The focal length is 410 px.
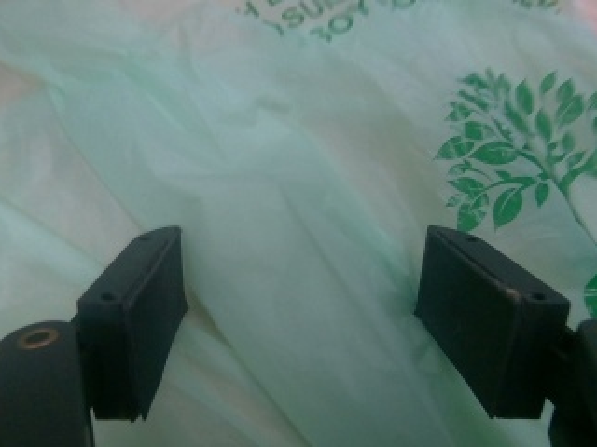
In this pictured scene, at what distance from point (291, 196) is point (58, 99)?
0.283 ft

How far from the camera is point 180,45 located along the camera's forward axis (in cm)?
13.2

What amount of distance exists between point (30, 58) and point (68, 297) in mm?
85

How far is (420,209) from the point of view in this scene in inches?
4.61

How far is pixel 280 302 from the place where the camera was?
0.087m

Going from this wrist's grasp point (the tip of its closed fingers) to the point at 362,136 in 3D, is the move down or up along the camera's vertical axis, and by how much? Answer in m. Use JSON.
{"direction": "up", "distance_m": 0.033}

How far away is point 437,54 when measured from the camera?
0.137 m

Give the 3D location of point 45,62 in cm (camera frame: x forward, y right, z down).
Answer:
(12.8, -8.4, -5.4)

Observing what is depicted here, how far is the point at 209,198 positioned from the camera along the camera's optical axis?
9.3cm

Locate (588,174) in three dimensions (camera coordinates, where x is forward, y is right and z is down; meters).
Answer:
(0.125, 0.085, -0.015)

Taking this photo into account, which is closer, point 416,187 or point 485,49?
point 416,187

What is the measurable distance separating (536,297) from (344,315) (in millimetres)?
39

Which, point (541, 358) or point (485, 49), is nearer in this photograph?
point (541, 358)

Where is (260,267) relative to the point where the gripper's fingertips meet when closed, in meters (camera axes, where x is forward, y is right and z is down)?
(-0.023, -0.008, 0.003)

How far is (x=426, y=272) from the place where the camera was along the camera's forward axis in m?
0.090

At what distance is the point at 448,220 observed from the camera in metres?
0.116

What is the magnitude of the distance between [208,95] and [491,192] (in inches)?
3.44

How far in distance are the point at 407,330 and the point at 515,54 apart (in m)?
0.104

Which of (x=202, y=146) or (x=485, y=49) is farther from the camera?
(x=485, y=49)

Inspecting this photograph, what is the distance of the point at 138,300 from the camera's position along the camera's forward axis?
6.4 centimetres

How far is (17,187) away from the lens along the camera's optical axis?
0.113 metres

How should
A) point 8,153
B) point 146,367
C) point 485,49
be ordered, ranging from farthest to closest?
point 485,49 > point 8,153 > point 146,367

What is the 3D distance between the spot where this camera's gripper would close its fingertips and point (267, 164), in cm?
2.5

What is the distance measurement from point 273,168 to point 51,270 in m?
0.066

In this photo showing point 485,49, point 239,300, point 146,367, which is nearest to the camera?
point 146,367

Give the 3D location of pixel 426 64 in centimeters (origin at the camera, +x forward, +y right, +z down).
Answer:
(13.5, 4.1, -5.2)

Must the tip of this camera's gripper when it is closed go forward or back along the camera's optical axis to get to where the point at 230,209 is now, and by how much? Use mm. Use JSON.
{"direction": "back", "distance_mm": 21}
